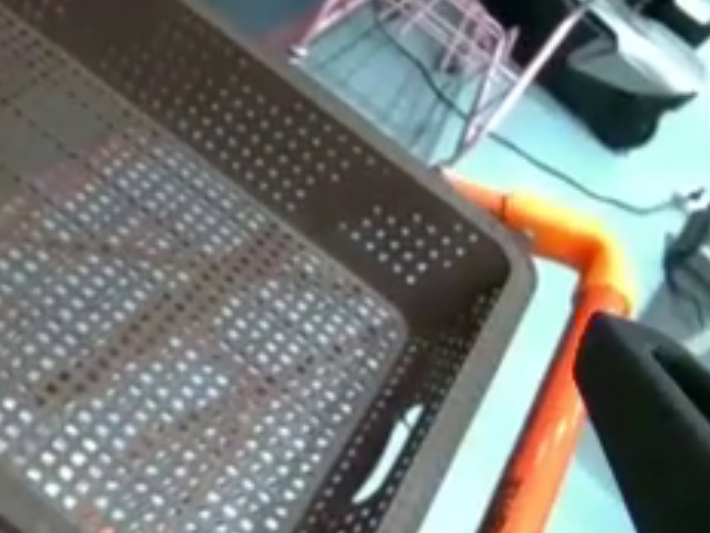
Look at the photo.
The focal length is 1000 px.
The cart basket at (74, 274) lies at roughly 55.3 cm from the camera.
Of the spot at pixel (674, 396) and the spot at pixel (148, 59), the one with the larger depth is the spot at pixel (148, 59).
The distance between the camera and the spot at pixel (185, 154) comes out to 65.8 cm.
